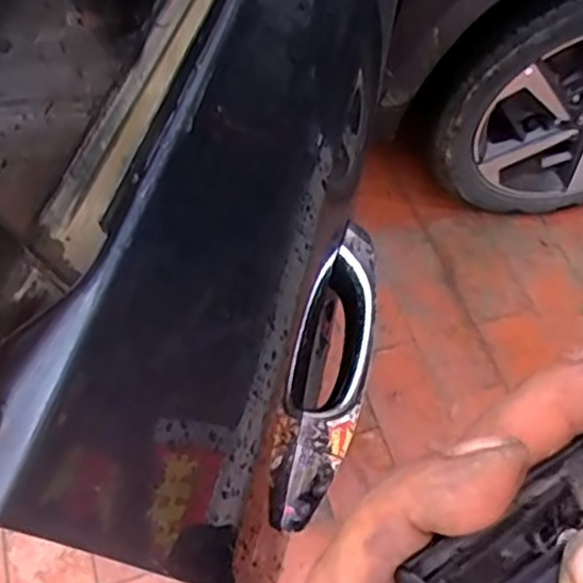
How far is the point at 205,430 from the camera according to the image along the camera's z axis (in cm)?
28.0

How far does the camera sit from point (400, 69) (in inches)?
51.53

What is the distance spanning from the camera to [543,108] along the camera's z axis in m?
1.525

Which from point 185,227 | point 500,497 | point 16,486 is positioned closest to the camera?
point 500,497

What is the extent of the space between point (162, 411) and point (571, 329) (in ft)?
5.138

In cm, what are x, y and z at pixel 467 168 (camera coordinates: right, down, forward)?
(39.9, -27.8, 159.9)

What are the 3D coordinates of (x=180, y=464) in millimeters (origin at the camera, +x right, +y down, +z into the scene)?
(-42, 65, 267)

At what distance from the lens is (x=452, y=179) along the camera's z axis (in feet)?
5.264

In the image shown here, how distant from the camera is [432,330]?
161.9cm

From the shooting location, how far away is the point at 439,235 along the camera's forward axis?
5.704 ft

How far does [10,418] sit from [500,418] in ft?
0.504

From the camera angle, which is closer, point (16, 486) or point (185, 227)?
point (16, 486)

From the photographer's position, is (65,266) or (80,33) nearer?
(65,266)

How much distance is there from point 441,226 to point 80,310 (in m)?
1.573

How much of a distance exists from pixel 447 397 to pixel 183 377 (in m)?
1.333

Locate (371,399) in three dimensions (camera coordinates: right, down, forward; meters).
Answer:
(0.170, 0.230, 1.502)

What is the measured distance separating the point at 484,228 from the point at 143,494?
1634 millimetres

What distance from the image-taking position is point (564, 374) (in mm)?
148

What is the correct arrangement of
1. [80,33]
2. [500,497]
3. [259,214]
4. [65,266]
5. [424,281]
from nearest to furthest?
[500,497]
[65,266]
[259,214]
[80,33]
[424,281]

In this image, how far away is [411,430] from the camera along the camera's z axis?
4.899 feet

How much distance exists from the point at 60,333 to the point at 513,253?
164.8cm

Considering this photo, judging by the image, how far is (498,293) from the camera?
170.2 cm

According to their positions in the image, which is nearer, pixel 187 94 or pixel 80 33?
pixel 187 94
